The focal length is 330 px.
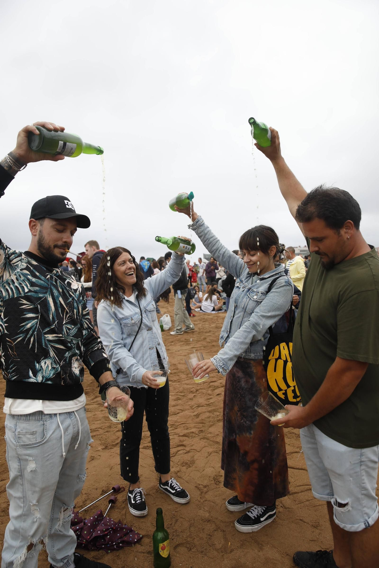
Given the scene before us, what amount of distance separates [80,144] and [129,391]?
1.72 m

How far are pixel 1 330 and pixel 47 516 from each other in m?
1.08

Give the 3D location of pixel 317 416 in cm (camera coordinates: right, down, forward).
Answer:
(71, 74, 182)

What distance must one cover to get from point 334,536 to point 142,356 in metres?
1.85

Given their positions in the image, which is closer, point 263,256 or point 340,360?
point 340,360

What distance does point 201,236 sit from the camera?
3141mm

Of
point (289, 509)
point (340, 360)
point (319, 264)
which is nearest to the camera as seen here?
point (340, 360)

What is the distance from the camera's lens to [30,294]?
1838 millimetres

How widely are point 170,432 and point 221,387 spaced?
1723 mm

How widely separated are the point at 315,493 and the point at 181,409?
321cm

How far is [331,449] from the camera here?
180 cm

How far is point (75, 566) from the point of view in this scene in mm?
2248

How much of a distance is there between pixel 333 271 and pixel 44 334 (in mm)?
1663

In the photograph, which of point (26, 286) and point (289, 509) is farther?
point (289, 509)

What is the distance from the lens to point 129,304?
2.90 metres

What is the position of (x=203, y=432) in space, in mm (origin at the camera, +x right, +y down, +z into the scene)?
(181, 1970, 4340)

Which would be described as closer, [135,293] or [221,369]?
[221,369]

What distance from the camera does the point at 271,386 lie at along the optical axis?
2.57m

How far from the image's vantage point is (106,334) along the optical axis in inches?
110

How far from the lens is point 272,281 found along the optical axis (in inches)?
101

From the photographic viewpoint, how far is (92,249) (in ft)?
24.0

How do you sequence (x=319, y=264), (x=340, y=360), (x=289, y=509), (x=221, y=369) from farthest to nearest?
(x=289, y=509) → (x=221, y=369) → (x=319, y=264) → (x=340, y=360)

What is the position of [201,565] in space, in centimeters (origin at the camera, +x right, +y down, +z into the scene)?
(9, 209, 242)
